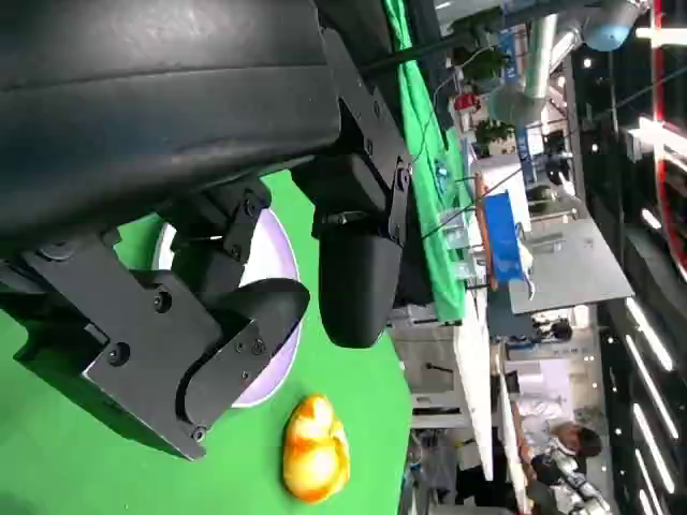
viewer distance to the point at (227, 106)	7.0 cm
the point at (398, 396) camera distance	77.8 cm
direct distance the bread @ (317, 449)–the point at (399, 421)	37.9 cm
